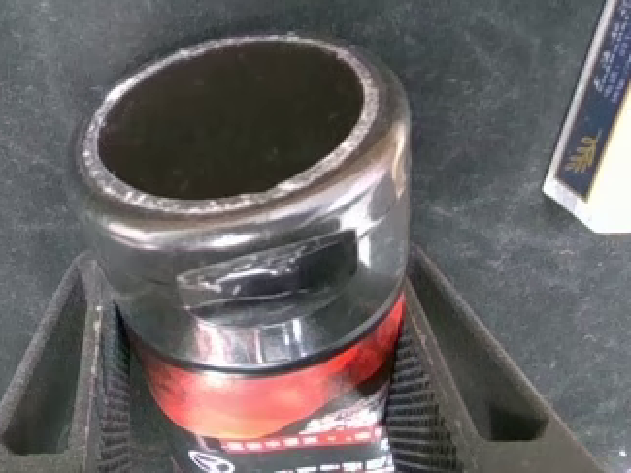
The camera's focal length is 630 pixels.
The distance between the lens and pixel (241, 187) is 0.077 metres.
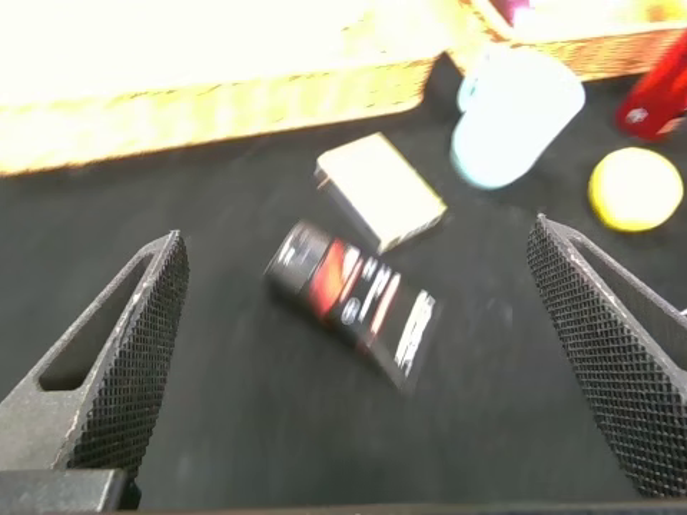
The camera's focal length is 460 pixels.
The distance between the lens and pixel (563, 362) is 0.347 metres.
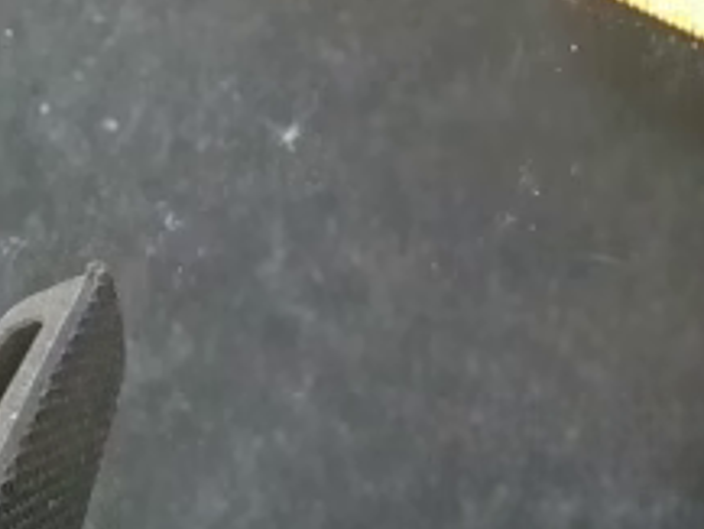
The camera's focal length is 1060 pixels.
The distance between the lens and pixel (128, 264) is 0.265 metres.
